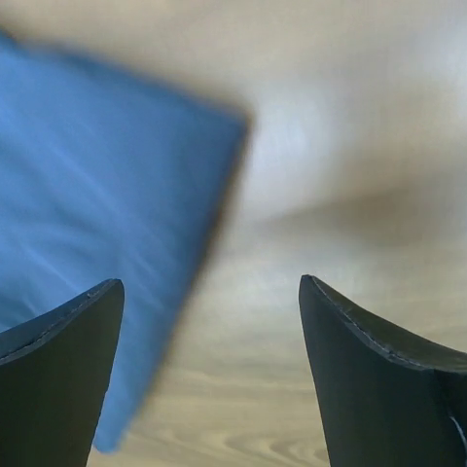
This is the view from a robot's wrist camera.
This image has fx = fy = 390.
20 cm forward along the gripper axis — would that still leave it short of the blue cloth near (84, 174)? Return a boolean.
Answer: False
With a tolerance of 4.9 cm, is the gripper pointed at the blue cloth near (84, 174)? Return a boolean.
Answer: False
